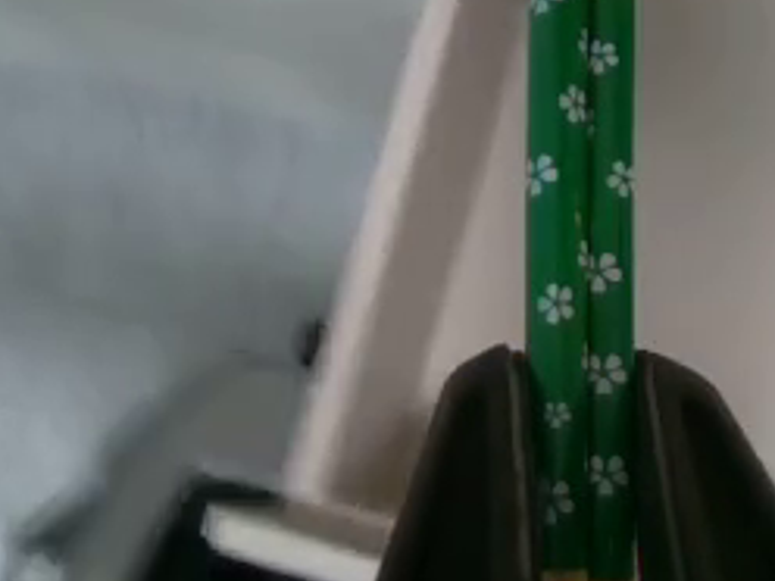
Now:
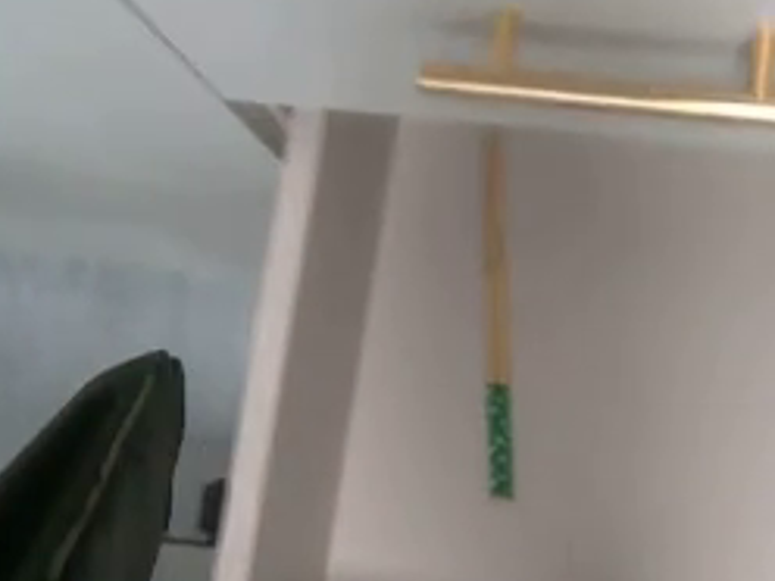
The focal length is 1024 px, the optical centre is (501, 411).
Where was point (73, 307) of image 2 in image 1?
[192, 153]
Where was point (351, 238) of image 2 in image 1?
[482, 71]
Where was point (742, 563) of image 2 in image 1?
out of view
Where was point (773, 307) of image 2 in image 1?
out of view
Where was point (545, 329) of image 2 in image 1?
[656, 187]
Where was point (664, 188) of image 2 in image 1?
out of view
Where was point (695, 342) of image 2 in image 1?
out of view
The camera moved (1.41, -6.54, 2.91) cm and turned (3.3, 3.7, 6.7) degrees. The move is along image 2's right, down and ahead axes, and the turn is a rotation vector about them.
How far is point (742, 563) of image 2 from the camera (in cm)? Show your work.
In image 1: out of view, so can't triangulate
Depth by eye ≈ 61.8 cm
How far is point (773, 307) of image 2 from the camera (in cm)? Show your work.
In image 1: out of view, so can't triangulate
Depth by eye ≈ 63.6 cm
